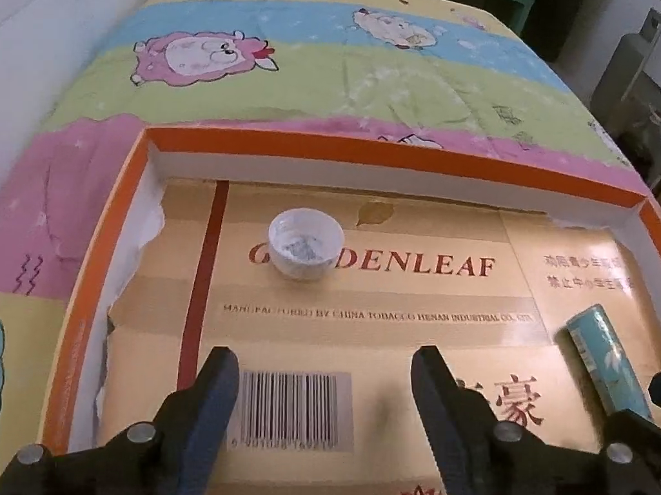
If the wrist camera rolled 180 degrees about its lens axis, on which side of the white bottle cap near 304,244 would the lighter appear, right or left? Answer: left
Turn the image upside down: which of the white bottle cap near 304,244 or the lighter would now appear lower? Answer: the white bottle cap
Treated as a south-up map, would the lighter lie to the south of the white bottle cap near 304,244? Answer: no
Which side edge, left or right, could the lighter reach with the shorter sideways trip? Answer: right
